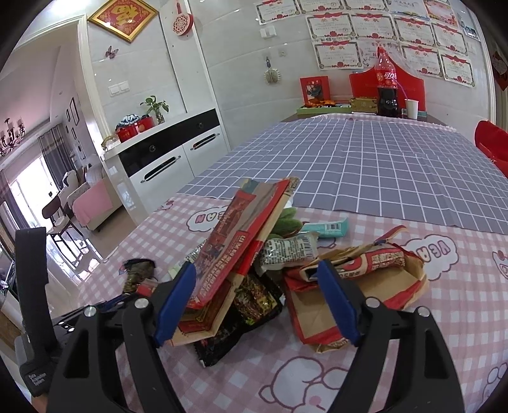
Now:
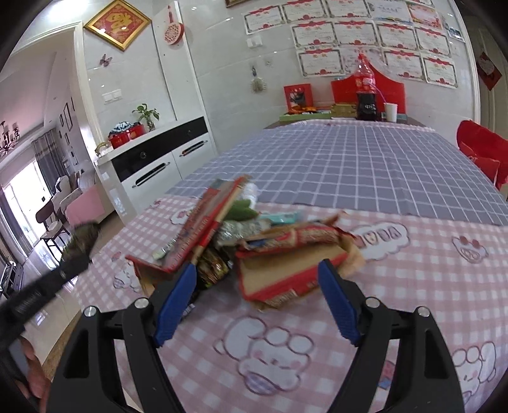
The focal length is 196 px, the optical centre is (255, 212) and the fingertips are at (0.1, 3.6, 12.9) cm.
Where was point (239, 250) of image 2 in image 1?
[288, 277]
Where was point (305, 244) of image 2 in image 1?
[373, 271]
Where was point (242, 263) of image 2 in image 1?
[295, 295]
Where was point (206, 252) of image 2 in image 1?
[245, 280]
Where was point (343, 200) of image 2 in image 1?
[389, 208]
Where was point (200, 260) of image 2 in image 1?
[238, 290]
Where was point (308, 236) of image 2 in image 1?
[379, 262]
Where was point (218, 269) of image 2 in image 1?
[264, 303]
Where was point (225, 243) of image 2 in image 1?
[270, 267]
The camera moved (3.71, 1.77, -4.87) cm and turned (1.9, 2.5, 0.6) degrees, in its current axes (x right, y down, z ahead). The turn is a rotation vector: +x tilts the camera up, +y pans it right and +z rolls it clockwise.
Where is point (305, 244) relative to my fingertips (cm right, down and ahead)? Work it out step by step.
In image 1: (373, 271)
Lens distortion: too large to triangulate
Depth by eye ≈ 17.2 cm
Right of the camera = (x − centre x) × depth ÷ focal length = (305 − 255) × 17.2 ÷ 196 = 4.4 cm
Down from the camera = (y − centre y) × depth ÷ focal length = (244 − 212) × 17.2 ÷ 196 = 2.8 cm
From the fingertips = (right, down, depth) − fingertips = (4.4, 2.8, 17.2) − (0.1, 3.6, 12.9) = (4.3, -0.8, 4.3) cm
Would the fingertips close on that exact spot? no
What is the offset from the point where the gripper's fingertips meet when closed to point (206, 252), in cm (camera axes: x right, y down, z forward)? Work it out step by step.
In image 1: (245, 280)
Lens distortion: small
Corrected for the turn = (245, 280) rotated by (-1.9, -2.5, -0.6) degrees = (237, 288)
Disparity in y = 288 − 252 = 36 px
Pixels from centre = 288 − 212 = 76 px
Depth = (focal length × move down − pixels from centre × move ahead) ÷ disparity = (196 × 1.77 − 76 × (-4.87)) ÷ 36 = (346.92 − (-370.12)) ÷ 36 = 717.04 ÷ 36 = 19.9 cm
Right of the camera ≈ -5.2 cm
Down from the camera ≈ 4.2 cm
From the fingertips = (right, down, depth) − fingertips = (-5.2, 4.2, 19.9) − (0.1, 3.6, 12.9) = (-5.3, 0.6, 7.0) cm
Would the fingertips close on that exact spot? no
